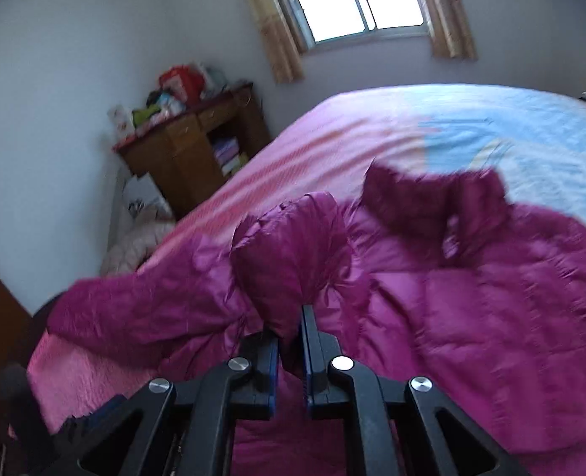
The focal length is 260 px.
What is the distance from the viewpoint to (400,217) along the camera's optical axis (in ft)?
0.741

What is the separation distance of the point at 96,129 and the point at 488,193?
6.101 feet

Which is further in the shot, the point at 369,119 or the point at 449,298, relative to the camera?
the point at 369,119

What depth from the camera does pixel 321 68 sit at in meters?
1.585

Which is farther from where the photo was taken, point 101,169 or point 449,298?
point 101,169

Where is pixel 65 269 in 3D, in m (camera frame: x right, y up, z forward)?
(-1.326, -0.172, 1.085)

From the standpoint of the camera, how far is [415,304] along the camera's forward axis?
0.509 ft

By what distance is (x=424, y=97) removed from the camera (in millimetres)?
653

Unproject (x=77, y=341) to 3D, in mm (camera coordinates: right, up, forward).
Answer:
(-286, -135, 238)

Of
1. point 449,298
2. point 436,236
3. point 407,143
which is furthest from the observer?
point 407,143

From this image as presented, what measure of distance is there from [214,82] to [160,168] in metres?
0.929

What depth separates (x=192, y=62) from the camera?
5.174 ft

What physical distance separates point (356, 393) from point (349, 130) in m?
0.556

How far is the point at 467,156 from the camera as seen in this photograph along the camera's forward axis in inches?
12.40

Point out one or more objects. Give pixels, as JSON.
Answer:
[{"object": "bed cover", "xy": [536, 141]}]

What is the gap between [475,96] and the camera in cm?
57.6

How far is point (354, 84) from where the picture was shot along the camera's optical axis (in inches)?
62.21
